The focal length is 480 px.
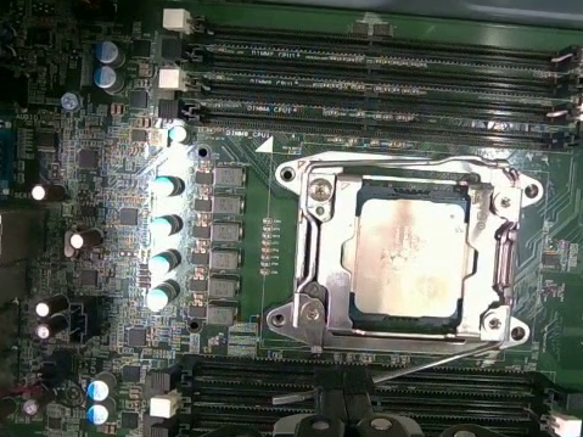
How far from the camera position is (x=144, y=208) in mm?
187

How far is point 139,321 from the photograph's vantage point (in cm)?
19.1

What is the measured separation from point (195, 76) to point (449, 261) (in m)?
0.116

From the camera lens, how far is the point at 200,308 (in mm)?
189

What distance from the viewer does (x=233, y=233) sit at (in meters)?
0.180

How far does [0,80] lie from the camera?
0.168 meters

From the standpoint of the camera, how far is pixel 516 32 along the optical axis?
6.97 inches

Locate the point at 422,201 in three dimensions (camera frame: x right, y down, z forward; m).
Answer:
(0.049, -0.006, 0.177)

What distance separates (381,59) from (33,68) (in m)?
0.132

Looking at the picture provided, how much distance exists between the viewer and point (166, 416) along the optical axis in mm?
175

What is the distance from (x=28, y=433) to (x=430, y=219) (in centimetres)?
17.8

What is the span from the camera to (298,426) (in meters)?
0.112

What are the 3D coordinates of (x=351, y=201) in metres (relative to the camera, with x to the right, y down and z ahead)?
(0.022, -0.006, 0.179)

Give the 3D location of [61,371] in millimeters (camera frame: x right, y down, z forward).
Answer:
(-85, 57, 182)

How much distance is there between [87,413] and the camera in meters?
0.192

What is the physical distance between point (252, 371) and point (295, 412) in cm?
2.2

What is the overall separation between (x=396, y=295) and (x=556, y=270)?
6.7cm

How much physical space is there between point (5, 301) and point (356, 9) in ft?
0.548
